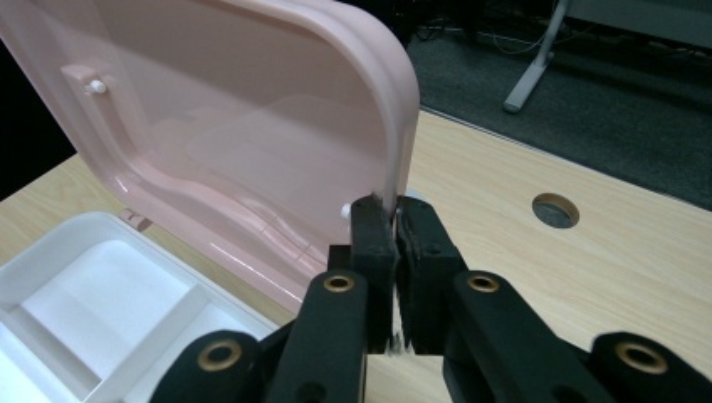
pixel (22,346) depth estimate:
0.205 m.
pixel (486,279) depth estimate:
0.074 m.
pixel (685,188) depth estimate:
1.228 m.
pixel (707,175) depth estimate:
1.265 m.
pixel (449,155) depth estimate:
0.452 m.
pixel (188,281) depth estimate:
0.227 m.
